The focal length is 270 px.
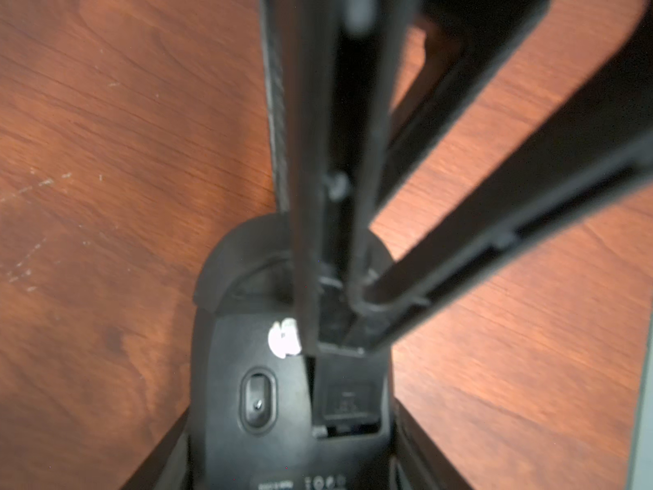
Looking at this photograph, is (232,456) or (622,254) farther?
(622,254)

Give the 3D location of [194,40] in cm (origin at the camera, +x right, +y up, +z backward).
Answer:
(-5.8, 8.3, -11.5)

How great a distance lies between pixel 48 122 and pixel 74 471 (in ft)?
0.392

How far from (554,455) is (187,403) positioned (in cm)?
14.7

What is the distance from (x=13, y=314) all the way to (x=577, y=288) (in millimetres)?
230

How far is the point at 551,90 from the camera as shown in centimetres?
15.5

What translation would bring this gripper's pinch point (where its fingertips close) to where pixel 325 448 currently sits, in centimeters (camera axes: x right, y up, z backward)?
(1.0, 0.6, 2.8)

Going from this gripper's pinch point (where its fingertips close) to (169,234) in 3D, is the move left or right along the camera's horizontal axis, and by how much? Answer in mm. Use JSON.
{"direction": "left", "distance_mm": 50}

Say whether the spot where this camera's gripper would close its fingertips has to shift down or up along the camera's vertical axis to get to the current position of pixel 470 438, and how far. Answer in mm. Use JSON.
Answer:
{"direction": "down", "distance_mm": 19}

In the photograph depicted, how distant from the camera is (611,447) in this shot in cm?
12.8

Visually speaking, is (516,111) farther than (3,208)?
Yes

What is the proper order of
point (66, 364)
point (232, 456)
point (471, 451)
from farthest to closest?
point (471, 451), point (66, 364), point (232, 456)

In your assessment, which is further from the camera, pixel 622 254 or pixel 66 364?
pixel 622 254

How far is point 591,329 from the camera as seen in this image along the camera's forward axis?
13.6 cm

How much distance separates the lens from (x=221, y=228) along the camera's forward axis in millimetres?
104

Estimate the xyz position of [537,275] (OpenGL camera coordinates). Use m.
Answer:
(0.094, -0.013, -0.135)

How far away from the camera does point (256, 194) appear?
0.109 m

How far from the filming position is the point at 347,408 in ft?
0.224

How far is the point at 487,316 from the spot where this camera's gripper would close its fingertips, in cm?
8.7

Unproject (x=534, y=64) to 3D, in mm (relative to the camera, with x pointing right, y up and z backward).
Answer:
(106, 87, -156)

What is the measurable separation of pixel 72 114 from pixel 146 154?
0.109 feet

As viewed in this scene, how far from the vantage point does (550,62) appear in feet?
0.519

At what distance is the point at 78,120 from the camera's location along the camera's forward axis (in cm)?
9.9

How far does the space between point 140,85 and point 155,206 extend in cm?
4.9

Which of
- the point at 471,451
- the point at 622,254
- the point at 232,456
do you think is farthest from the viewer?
the point at 622,254

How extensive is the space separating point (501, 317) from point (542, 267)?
1.25 inches

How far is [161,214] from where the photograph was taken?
10.0 cm
